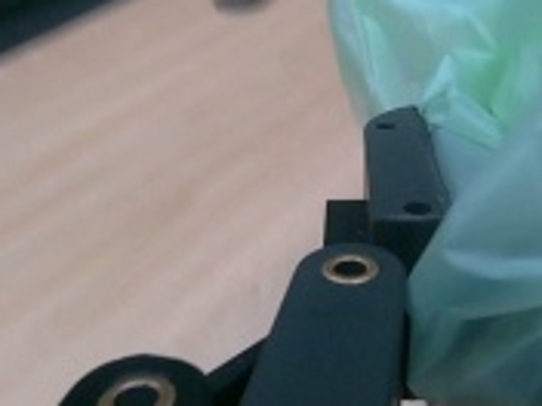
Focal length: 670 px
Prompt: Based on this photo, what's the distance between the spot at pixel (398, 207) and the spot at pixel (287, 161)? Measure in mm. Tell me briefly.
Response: From the spot at pixel (398, 207) to the spot at pixel (287, 161) it is 284 mm.

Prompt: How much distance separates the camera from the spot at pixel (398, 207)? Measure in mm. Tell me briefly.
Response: The camera sees the spot at pixel (398, 207) at a depth of 87 mm.

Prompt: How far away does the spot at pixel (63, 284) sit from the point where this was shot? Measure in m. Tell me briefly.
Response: Seen from the camera, the spot at pixel (63, 284) lies at a depth of 0.339 m.

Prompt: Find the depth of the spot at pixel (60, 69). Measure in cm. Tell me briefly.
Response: The estimated depth of the spot at pixel (60, 69) from the camera is 49.5 cm.

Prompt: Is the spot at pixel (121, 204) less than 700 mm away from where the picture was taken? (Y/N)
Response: Y

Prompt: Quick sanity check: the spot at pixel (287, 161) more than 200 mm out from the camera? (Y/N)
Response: Y

